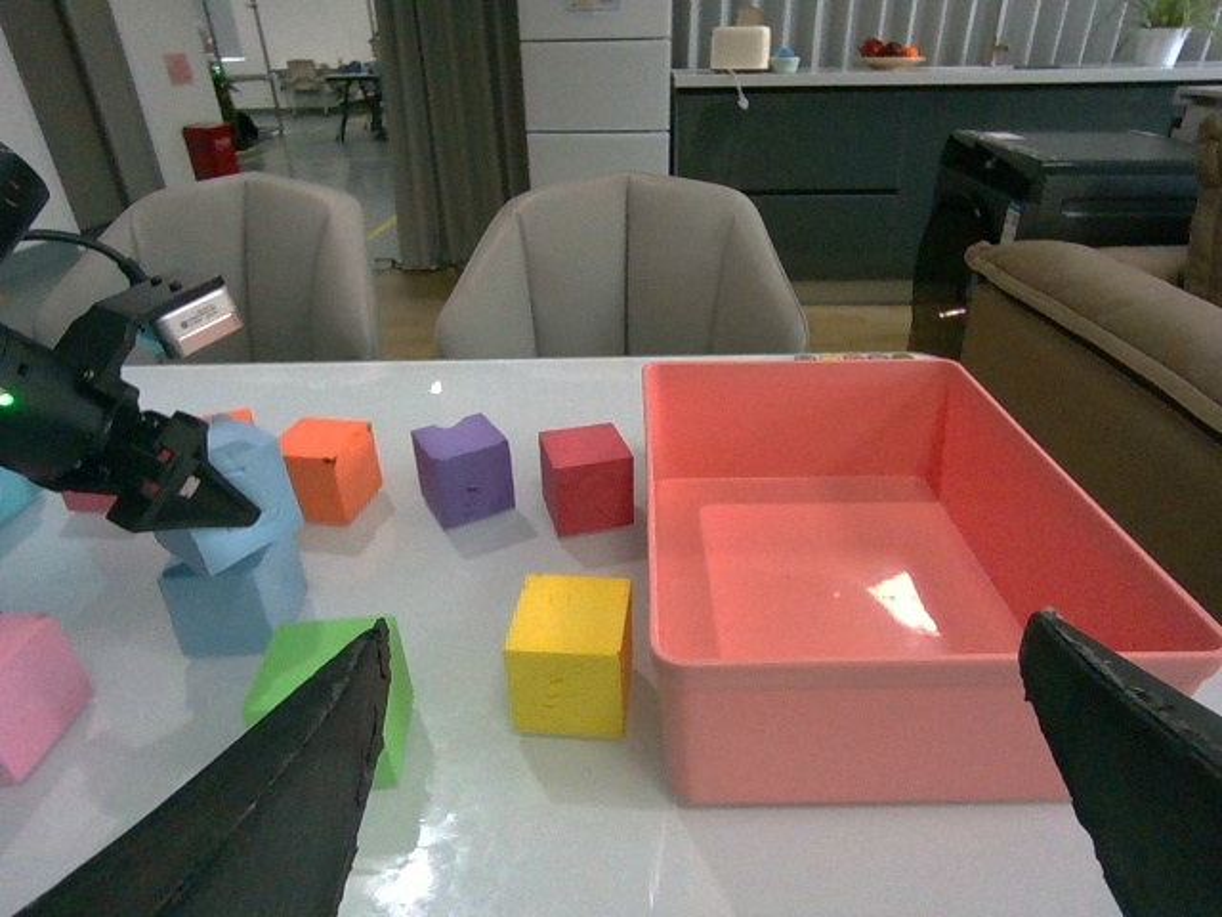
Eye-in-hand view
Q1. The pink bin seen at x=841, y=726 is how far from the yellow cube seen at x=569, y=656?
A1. About 13.1 cm.

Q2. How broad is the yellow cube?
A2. I'd estimate 6.4 cm.

